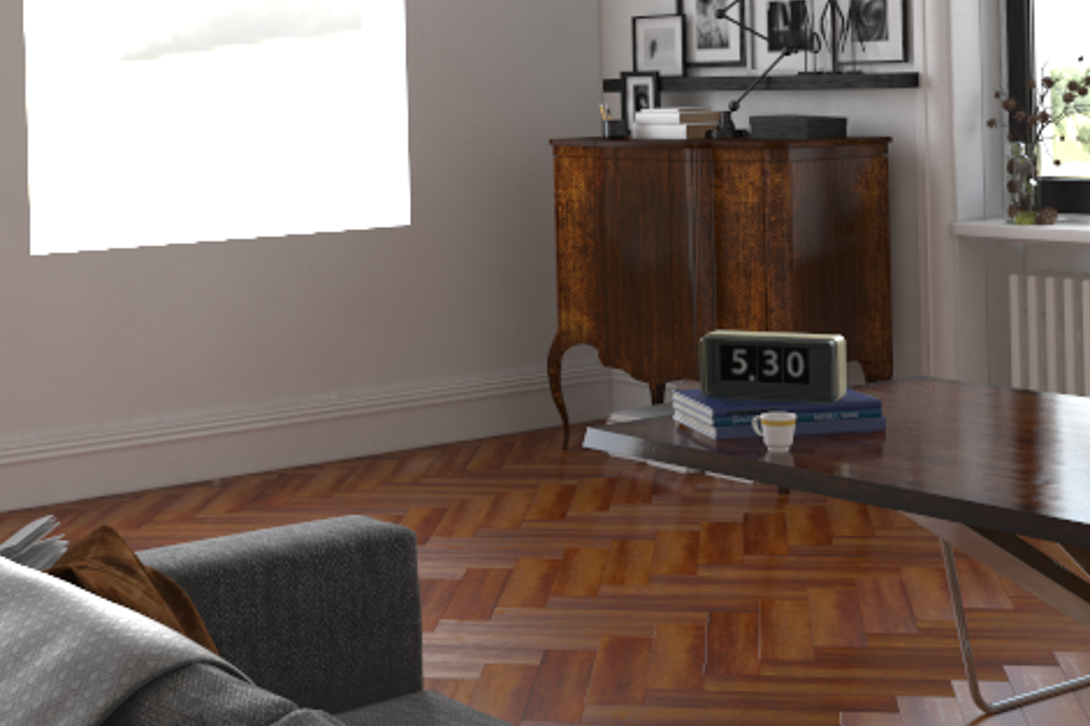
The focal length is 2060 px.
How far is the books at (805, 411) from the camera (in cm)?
410.0
